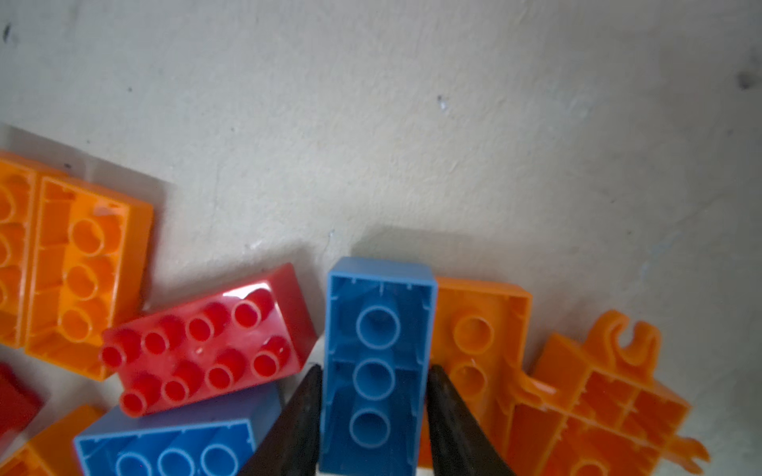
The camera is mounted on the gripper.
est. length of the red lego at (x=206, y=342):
6.8 cm
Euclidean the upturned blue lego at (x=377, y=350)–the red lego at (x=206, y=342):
5.5 cm
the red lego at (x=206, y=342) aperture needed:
3.1 cm
